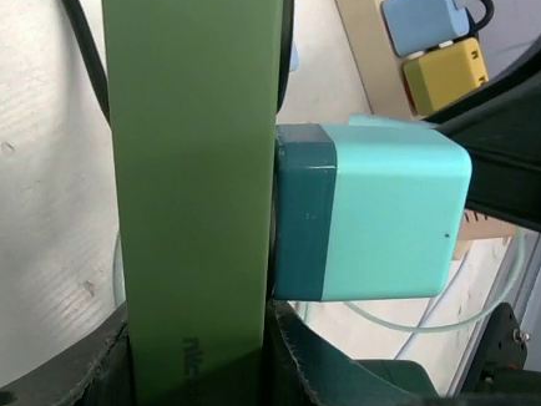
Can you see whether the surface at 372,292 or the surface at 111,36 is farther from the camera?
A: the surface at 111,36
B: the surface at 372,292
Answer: B: the surface at 372,292
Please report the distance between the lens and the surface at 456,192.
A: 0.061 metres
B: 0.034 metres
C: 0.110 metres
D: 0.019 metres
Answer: C: 0.110 metres
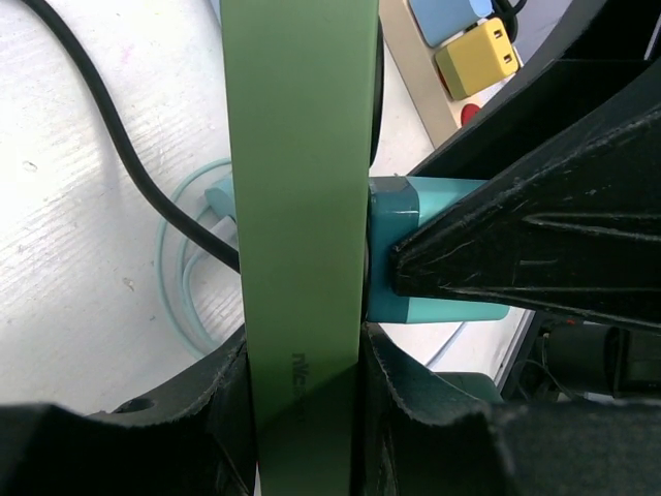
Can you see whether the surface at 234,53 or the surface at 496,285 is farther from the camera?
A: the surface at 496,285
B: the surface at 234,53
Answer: A: the surface at 496,285
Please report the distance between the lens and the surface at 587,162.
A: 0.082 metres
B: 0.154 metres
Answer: A: 0.082 metres
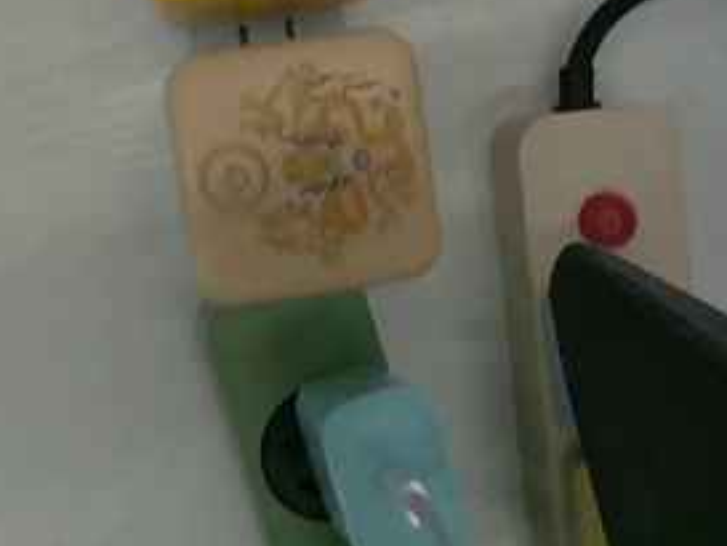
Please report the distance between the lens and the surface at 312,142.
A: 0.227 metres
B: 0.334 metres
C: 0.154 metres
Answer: A: 0.227 metres
